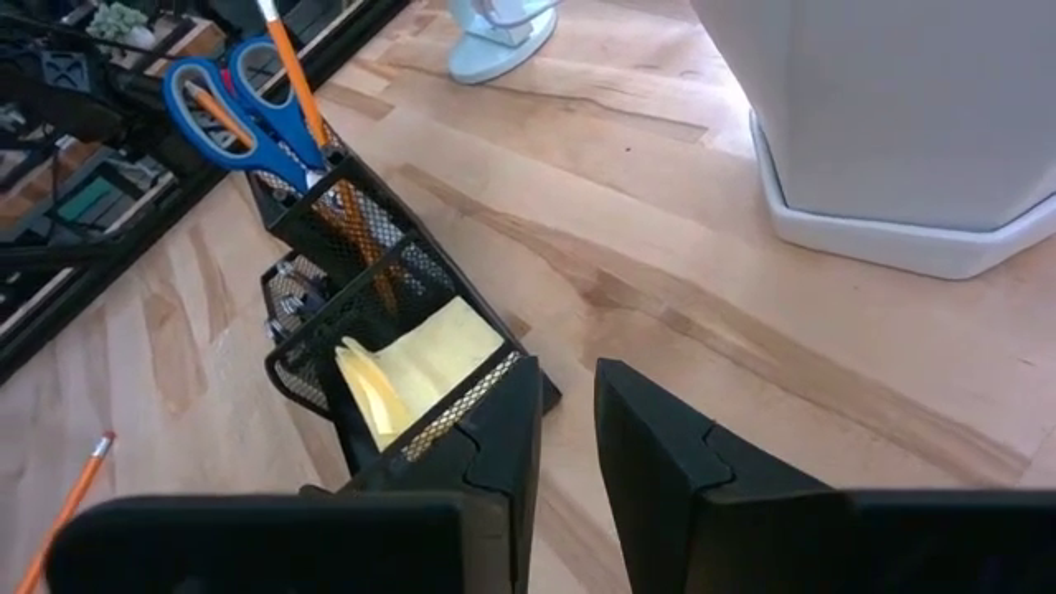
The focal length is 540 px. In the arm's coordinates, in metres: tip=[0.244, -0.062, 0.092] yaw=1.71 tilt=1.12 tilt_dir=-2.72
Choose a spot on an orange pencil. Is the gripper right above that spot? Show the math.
Orange pencil: at (296, 75)
Where the gripper would land: (716, 523)
Gap right in the picture ≈ -0.140 m
Gap up in the picture ≈ 0.212 m
Picture right, in the arm's axes = (cos(yaw), sin(yaw)) = (cos(1.71), sin(1.71)) = (-0.139, 0.990)
Picture up, in the arm's axes = (-sin(yaw), cos(yaw)) = (-0.990, -0.139)
Move = gap right · picture right + gap up · picture up = -0.140 · (-0.139, 0.990) + 0.212 · (-0.990, -0.139) = (-0.190, -0.168) m
Goal = tip + move = (0.244, -0.062) + (-0.190, -0.168) = (0.054, -0.230) m
Distance to move = √((-0.190)² + (-0.168)²) = 0.254 m
Lined up (within 0.02 m)? 0.254 ≥ 0.02, so no
